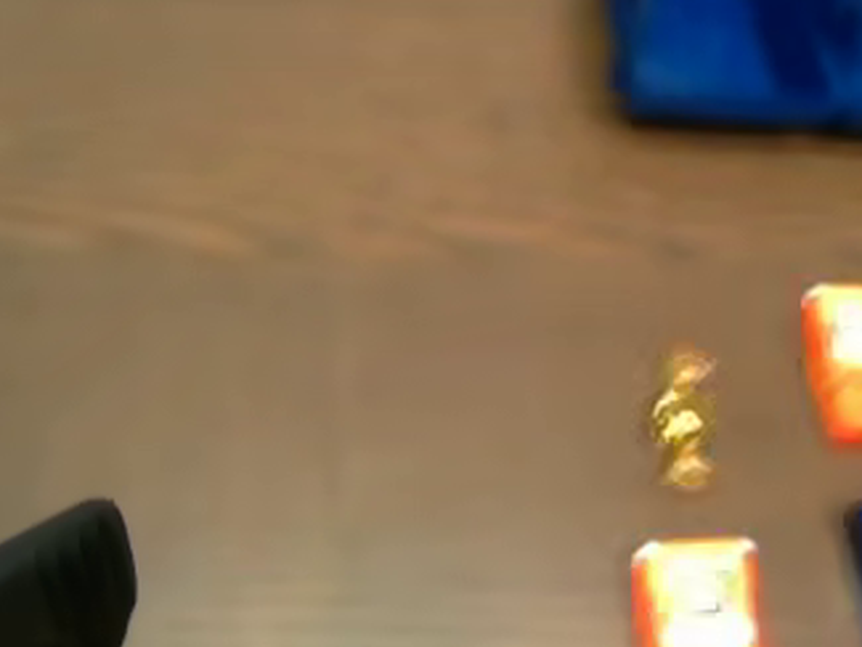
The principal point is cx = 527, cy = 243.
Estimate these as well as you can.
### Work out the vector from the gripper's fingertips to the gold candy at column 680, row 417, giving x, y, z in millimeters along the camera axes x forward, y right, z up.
(222, 56, -29)

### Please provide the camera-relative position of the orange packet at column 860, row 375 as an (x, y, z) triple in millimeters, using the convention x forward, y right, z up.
(335, 130, -51)

